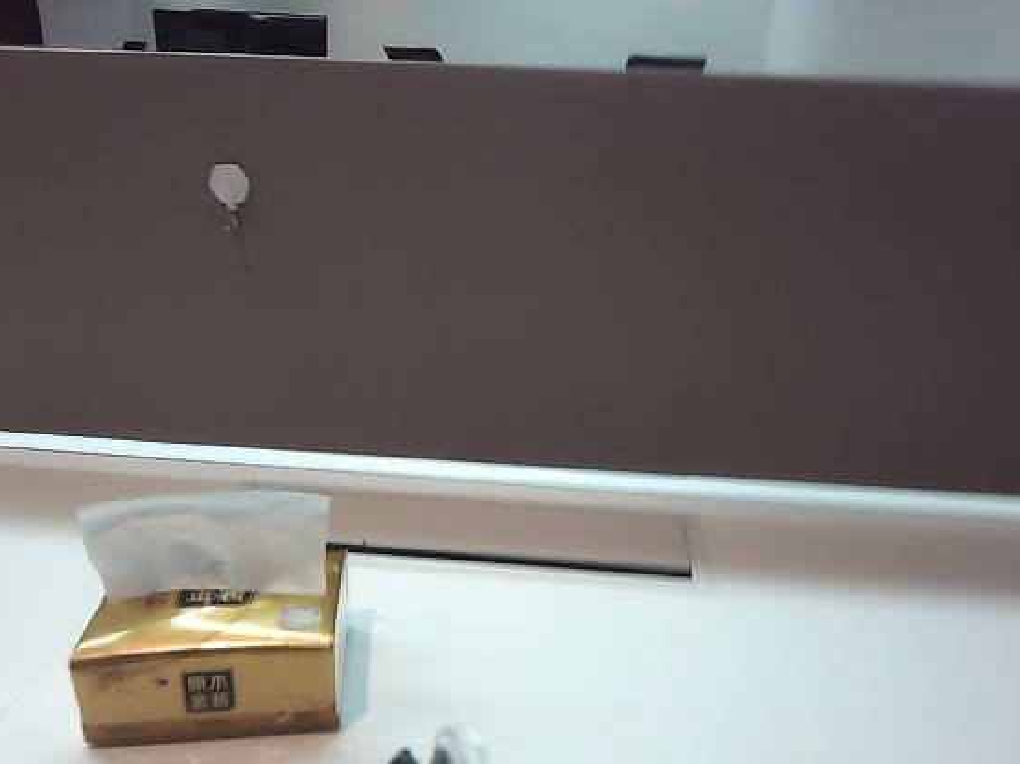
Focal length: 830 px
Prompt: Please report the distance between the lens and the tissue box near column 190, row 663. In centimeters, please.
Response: The camera is 43.8 centimeters from the tissue box near column 190, row 663.

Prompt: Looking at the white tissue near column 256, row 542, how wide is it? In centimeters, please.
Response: Close to 5.3 centimeters.

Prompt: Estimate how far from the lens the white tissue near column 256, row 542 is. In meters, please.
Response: I'd say 0.479 meters.

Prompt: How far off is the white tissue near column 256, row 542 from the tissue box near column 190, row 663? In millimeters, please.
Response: Best guess: 75 millimeters.

